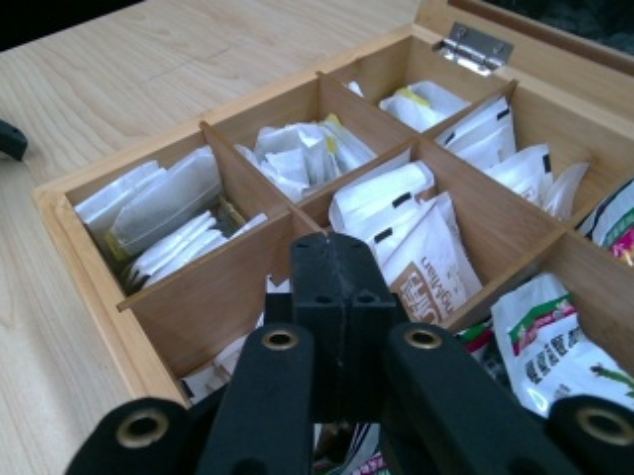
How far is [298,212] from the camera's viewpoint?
16.2 centimetres

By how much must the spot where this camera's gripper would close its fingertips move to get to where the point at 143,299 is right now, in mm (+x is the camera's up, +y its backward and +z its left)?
(-14, -27, 60)

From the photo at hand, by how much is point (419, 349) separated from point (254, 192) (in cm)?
12.9

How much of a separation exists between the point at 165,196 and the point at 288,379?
145mm

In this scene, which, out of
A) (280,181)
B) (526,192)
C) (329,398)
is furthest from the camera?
(526,192)

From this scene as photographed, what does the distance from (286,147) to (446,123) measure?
0.076 metres

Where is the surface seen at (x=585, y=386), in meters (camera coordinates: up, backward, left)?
(-0.046, -0.138, -0.083)

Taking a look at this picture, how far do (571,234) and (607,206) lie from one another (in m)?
0.022

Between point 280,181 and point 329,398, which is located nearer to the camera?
point 329,398

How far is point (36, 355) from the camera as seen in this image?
0.205m

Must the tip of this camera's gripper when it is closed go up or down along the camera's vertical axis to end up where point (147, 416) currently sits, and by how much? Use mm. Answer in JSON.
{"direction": "down", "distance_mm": 16}

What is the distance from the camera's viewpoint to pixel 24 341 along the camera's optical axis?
0.209 m

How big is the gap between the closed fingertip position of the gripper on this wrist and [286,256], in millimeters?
68

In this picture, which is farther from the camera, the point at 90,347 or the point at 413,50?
the point at 413,50

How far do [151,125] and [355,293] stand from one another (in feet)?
0.956

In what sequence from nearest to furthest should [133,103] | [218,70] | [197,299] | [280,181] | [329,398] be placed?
[329,398] → [197,299] → [280,181] → [133,103] → [218,70]

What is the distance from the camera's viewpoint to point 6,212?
0.266m

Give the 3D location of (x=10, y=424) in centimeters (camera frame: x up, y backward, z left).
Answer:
(-8.4, -18.4, 13.7)

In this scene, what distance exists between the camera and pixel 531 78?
0.222m

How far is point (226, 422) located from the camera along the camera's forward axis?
51 mm

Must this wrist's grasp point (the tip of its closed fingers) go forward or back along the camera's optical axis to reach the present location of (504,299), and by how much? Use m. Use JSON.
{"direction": "forward", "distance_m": 0.018}

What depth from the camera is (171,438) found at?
1.99 inches

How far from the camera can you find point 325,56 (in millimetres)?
384

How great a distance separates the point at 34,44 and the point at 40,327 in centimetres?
34.2

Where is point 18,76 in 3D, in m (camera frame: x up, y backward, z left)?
(0.147, -0.373, 0.271)

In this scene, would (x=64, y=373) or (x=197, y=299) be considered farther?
(x=64, y=373)

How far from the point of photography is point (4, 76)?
0.373 meters
